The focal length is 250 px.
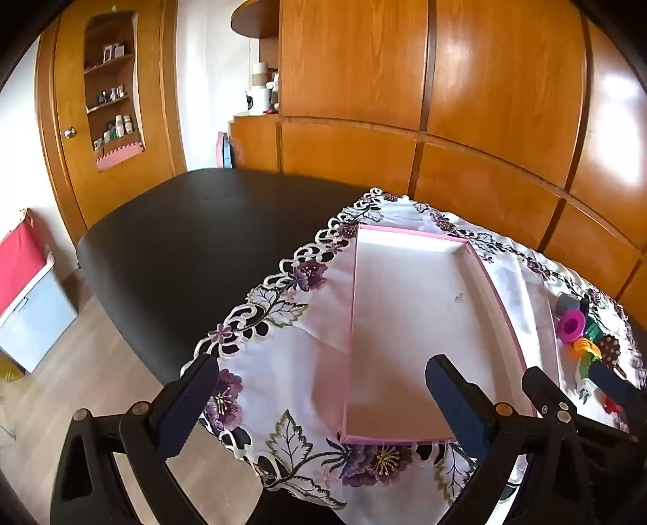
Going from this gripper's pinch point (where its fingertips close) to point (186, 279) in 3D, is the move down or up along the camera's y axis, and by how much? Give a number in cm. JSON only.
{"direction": "up", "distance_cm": 3.9}

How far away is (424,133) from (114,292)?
0.673 meters

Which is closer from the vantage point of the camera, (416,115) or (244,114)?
(416,115)

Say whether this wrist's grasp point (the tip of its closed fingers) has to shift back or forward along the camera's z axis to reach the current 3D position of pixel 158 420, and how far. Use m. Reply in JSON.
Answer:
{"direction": "back", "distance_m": 0.074}

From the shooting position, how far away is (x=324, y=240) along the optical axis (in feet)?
1.243

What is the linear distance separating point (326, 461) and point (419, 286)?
231 mm

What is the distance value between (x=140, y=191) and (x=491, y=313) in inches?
76.30

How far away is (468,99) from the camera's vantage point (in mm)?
339

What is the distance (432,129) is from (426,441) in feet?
1.821

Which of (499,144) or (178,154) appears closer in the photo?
(499,144)

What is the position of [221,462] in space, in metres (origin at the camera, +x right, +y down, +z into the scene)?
(-0.360, 0.649, 0.666)

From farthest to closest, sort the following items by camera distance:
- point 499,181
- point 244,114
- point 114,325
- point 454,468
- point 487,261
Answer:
point 244,114
point 499,181
point 487,261
point 114,325
point 454,468

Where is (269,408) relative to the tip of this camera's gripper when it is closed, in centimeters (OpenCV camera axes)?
(-4.4, 7.3, 5.9)

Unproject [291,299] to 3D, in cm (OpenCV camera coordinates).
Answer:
(-3.4, 2.0, 28.6)

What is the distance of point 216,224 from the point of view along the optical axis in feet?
1.402

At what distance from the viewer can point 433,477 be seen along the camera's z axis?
138 mm

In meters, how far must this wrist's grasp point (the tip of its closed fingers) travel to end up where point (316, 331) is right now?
0.121

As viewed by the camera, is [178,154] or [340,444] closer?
[340,444]

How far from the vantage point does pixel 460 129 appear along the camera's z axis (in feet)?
1.286

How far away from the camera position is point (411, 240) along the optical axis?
1.174ft

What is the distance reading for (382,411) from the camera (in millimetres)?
185

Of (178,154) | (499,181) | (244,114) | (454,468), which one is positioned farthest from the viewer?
(178,154)

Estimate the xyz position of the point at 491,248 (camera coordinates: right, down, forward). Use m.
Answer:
(0.322, -0.065, 0.390)

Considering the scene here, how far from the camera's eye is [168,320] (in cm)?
25.9

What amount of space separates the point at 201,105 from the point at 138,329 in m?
1.572

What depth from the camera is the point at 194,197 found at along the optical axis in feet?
1.759

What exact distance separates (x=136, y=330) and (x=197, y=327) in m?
0.099
